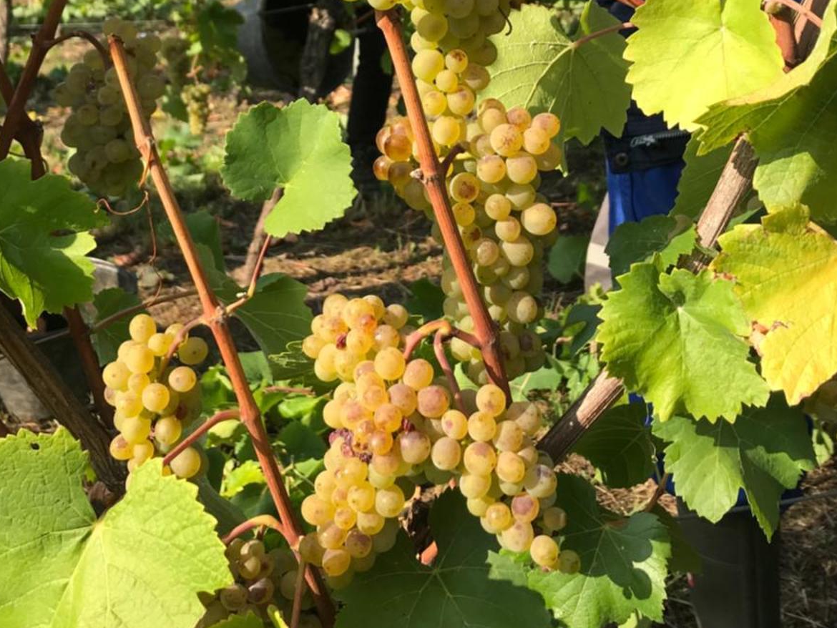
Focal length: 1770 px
**Question:** What's the z-distance of the grape stem at (216, 320) from the camera? (Unit: cm)
**Answer:** ~67.1 centimetres

**Question:** Farther one, pixel (296, 213) or the bunch of white grapes at (416, 446)?
**Answer:** Pixel (296, 213)

**Question:** How far is the grape leaf at (74, 602) from me, looking through this camera? (Unit: cm)
**Answer:** ~66.9 centimetres

**Question:** the camera and pixel (481, 193) more than 40 centimetres apart? True or false?
**Answer:** True

**Question:** Judging from the image, how far is pixel (659, 363) from the bunch of white grapes at (416, 446)? (Unit: cm)
**Answer:** ~10.1 centimetres

**Question:** Is distance camera to pixel (659, 363) smaller than 36 centimetres? True or false?
**Answer:** False

**Question:** How far away does pixel (413, 428) sit from the point where this was shot? (Unit: cm)
**Answer:** ~65.7 centimetres

